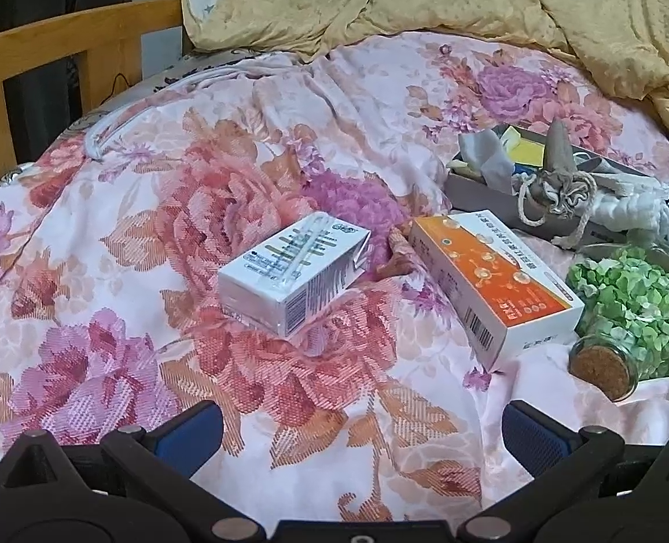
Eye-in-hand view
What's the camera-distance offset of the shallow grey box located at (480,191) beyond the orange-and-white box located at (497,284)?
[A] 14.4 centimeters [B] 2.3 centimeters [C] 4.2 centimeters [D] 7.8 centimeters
[A]
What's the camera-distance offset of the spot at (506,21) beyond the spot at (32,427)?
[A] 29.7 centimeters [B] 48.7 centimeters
[B]
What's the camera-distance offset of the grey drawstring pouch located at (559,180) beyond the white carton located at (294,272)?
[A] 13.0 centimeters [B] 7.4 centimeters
[B]
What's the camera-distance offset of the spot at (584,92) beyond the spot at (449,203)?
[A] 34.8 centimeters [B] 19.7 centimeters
[B]
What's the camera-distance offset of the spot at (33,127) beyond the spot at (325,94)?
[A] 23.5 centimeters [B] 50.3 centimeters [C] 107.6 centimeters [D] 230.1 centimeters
[C]
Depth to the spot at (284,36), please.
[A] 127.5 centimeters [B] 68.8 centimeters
[B]
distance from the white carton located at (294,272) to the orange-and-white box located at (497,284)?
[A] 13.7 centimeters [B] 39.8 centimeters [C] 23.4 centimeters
[A]
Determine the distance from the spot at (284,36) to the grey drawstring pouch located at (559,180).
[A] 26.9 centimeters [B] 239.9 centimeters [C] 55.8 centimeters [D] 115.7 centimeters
[C]
